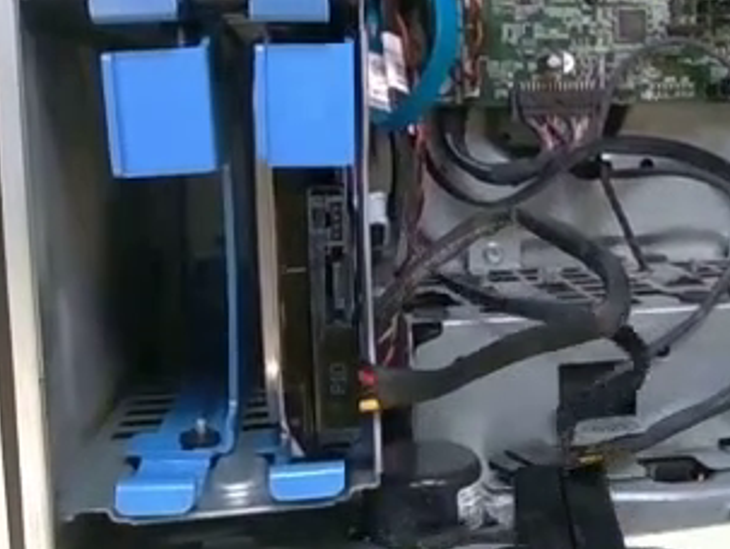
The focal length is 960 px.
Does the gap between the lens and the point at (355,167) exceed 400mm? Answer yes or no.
no
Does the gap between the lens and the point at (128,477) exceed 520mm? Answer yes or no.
no
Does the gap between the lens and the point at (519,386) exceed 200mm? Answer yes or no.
yes
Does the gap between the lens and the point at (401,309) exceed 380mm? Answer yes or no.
no
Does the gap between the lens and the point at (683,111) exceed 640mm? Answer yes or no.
no
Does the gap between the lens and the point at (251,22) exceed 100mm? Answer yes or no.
yes
